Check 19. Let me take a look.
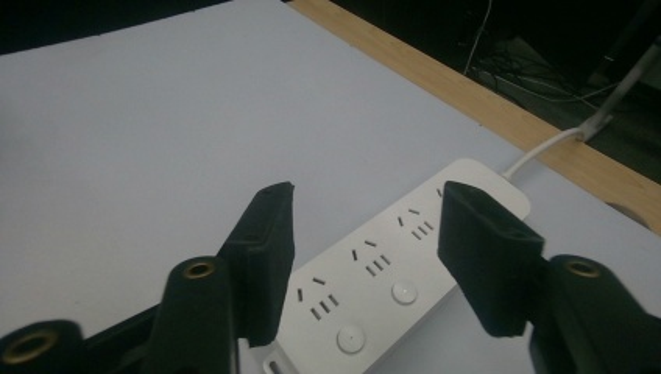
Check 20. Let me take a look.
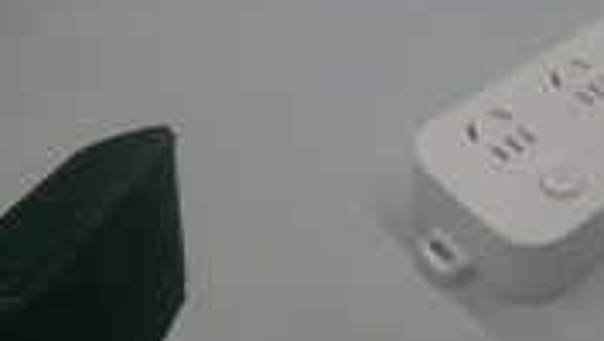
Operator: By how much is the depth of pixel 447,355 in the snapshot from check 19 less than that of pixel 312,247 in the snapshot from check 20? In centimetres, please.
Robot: 6.5 centimetres
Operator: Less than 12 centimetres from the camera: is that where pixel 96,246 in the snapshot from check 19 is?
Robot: Nope
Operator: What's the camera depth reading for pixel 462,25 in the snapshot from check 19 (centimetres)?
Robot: 164.8 centimetres
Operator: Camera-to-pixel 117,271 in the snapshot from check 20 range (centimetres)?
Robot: 7.9 centimetres
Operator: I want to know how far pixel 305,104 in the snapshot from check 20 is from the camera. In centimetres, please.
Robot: 32.4 centimetres
